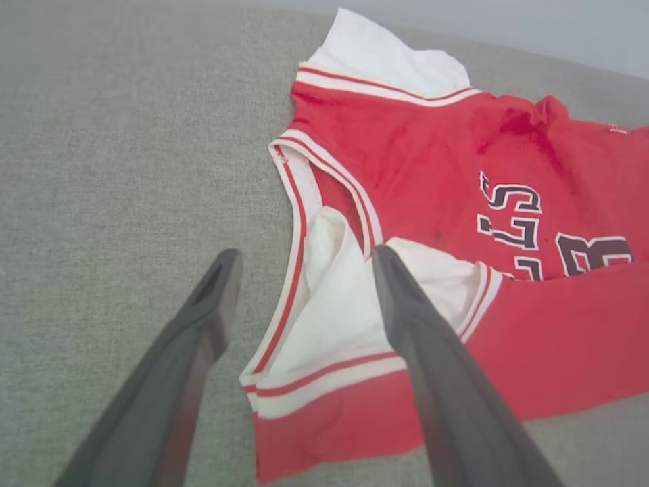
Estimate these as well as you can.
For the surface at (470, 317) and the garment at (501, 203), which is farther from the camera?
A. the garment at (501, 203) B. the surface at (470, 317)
A
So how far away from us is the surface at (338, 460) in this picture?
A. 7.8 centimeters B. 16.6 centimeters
B
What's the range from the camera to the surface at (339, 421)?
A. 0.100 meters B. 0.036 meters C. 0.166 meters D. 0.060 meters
C
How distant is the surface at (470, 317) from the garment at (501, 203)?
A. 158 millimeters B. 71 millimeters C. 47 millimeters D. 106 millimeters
D
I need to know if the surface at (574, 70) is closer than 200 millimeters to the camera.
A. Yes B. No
B
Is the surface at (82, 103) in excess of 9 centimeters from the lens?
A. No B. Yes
B
